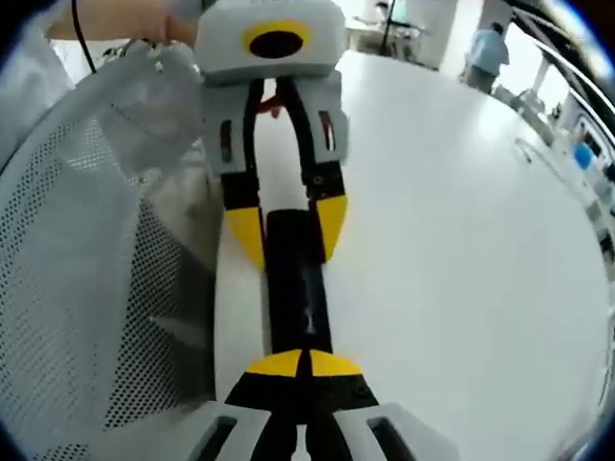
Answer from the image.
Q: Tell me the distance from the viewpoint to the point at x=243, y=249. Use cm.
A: The camera is 17.7 cm from the point at x=243, y=249.
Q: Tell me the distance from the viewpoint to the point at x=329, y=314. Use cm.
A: The camera is 15.5 cm from the point at x=329, y=314.
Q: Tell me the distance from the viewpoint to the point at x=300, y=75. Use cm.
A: The camera is 11.0 cm from the point at x=300, y=75.
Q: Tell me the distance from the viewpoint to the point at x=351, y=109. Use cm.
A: The camera is 30.2 cm from the point at x=351, y=109.
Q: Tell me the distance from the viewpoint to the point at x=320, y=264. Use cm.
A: The camera is 16.6 cm from the point at x=320, y=264.
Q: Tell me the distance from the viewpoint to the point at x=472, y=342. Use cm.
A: The camera is 14.0 cm from the point at x=472, y=342.
